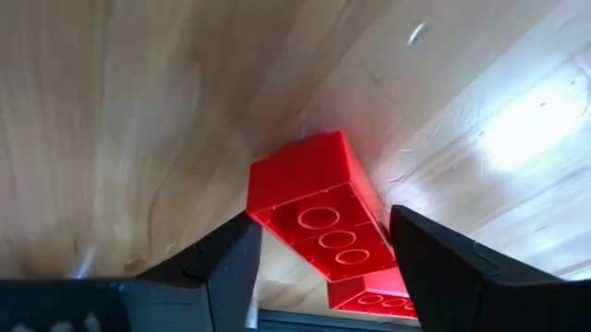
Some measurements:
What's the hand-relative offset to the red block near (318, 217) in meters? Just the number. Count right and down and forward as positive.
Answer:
-0.005, -0.007, -0.012
